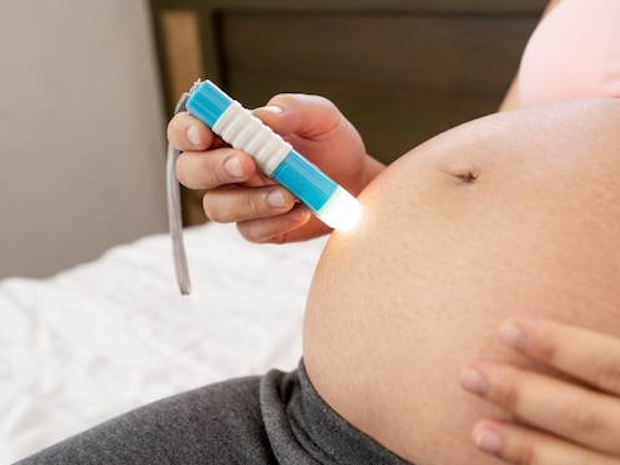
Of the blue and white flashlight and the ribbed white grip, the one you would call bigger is the blue and white flashlight.
